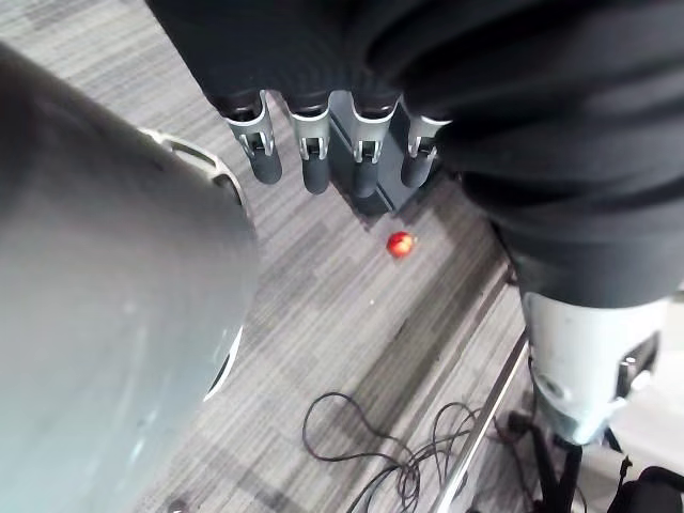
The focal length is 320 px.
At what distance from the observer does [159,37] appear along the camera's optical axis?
55.2 cm

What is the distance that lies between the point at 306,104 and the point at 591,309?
4.17 inches

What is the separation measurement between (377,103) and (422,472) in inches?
37.15

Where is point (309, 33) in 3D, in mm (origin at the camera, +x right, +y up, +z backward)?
(-9, 47, -67)

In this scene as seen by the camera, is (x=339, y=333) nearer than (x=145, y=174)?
No

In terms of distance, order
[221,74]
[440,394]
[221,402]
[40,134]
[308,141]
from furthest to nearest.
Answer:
[440,394] > [221,402] > [308,141] > [221,74] > [40,134]

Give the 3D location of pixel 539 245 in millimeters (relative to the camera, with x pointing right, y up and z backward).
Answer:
(37, 4, -66)

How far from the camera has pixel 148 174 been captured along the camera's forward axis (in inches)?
3.48

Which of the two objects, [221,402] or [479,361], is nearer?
[221,402]

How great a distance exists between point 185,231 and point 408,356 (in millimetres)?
788

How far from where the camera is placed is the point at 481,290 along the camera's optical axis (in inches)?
37.37

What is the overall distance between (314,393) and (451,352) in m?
0.400

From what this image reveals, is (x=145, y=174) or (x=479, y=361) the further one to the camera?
(x=479, y=361)

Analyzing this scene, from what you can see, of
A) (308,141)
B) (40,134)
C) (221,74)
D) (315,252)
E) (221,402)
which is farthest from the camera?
(315,252)

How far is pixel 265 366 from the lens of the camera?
65.2 cm

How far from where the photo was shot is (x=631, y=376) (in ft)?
0.301

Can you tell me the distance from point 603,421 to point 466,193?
0.110 m

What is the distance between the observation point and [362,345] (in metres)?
0.762

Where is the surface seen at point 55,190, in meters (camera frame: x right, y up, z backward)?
(-0.056, 0.014, -0.061)

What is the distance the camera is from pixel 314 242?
2.320 feet

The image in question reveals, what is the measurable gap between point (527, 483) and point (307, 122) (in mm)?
1328

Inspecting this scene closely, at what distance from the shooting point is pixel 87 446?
2.75 inches

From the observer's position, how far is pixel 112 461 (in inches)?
3.10
